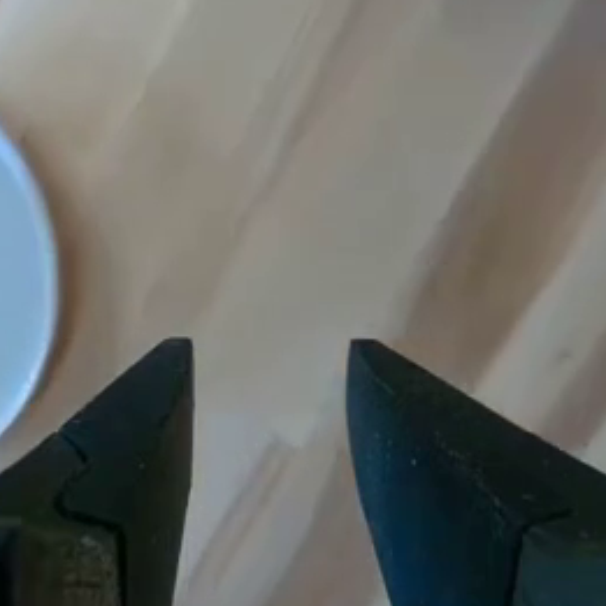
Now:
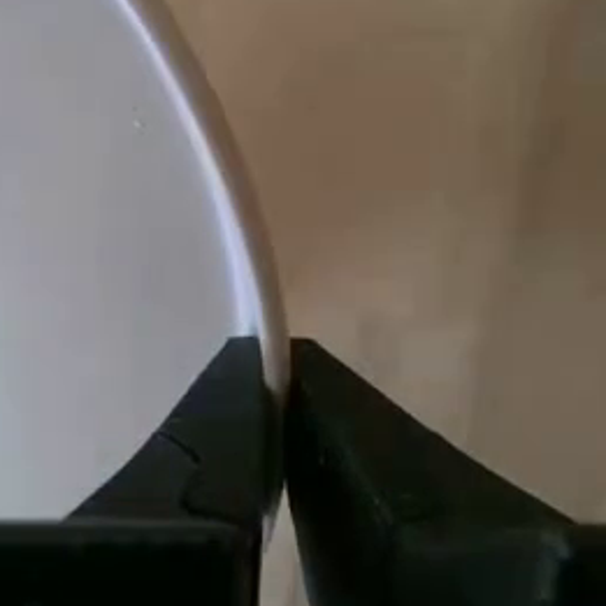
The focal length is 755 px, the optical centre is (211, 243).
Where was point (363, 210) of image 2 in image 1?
[282, 381]
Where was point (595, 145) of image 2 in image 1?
hidden
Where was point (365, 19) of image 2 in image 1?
[309, 286]
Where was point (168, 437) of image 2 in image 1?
on the gripper
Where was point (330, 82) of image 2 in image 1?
[283, 311]
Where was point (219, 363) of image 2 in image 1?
on the gripper
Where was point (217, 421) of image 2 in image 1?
on the gripper
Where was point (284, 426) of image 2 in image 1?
on the gripper
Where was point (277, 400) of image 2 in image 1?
on the gripper
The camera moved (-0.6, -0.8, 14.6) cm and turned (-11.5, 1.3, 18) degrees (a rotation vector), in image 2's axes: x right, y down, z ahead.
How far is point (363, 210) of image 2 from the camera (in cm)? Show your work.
Same point in image 1: (282, 381)
Lens distortion: small
Corrected for the turn = (282, 381) rotated by (11.5, -1.3, -18) degrees = (279, 205)
Disparity in x = 279 - 363 = -84 px
Pixels from centre = 279 - 211 = 68 px
Depth = (focal length · move right - pixels from centre · move ahead) / disparity = (755 · (-0.6) - 68 · 14.6) / (-84) = (-453 - 992.8) / (-84) = -1445.8 / (-84) = 17.2 cm
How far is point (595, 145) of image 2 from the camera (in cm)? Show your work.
Same point in image 1: hidden, so can't triangulate
Estimated depth ≈ 15.2 cm
